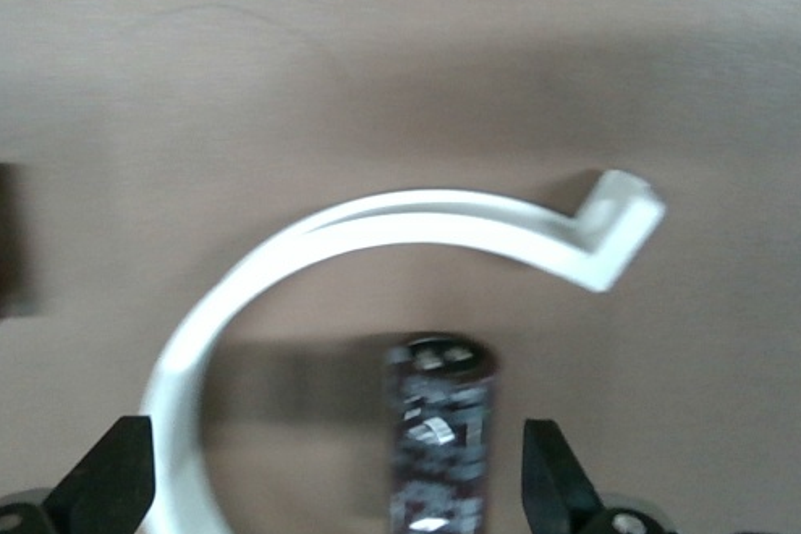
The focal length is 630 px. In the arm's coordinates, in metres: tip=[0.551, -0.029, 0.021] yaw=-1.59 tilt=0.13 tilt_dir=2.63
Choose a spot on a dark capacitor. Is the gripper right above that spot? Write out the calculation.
Dark capacitor: at (440, 453)
Spot straight below the gripper: (349, 401)
Gap right in the picture ≈ 0.027 m
Gap up in the picture ≈ 0.001 m
Picture right, in the arm's axes = (cos(yaw), sin(yaw)) = (cos(-1.59), sin(-1.59)) = (-0.019, -1.000)
Picture up, in the arm's axes = (-sin(yaw), cos(yaw)) = (1.000, -0.019)
Move = gap right * picture right + gap up * picture up = 0.027 * (-0.019, -1.000) + 0.001 * (1.000, -0.019) = (0.000, -0.027) m
New position = tip + move = (0.551, -0.029) + (0.000, -0.027) = (0.551, -0.056) m
Distance to move = sqrt(0.000^2 + (-0.027)^2) = 0.027 m
Lined up (within 0.02 m)? 0.027 >= 0.02, so no
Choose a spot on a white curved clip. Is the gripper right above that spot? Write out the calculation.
White curved clip: at (389, 225)
Spot straight below the gripper: (349, 401)
Gap right in the picture ≈ 0.014 m
Gap up in the picture ≈ 0.061 m
Picture right, in the arm's axes = (cos(yaw), sin(yaw)) = (cos(-1.59), sin(-1.59)) = (-0.019, -1.000)
Picture up, in the arm's axes = (-sin(yaw), cos(yaw)) = (1.000, -0.019)
Move = gap right * picture right + gap up * picture up = 0.014 * (-0.019, -1.000) + 0.061 * (1.000, -0.019) = (0.061, -0.015) m
New position = tip + move = (0.551, -0.029) + (0.061, -0.015) = (0.612, -0.044) m
Distance to move = sqrt(0.061^2 + (-0.015)^2) = 0.063 m
Lined up (within 0.02 m)? 0.063 >= 0.02, so no
